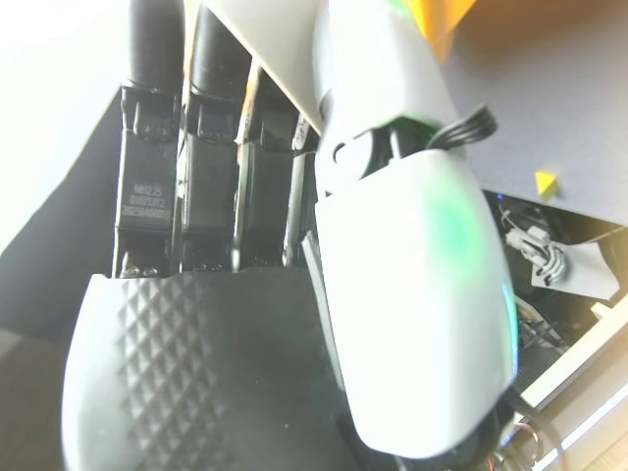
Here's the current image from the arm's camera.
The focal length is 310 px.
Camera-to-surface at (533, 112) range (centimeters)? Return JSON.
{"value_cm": 34.5}
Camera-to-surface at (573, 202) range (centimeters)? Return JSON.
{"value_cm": 43.9}
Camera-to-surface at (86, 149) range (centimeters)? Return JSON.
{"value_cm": 48.1}
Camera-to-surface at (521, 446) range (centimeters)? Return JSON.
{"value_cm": 46.8}
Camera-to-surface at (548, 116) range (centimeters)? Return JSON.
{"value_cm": 33.3}
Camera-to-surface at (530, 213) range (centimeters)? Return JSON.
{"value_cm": 108.4}
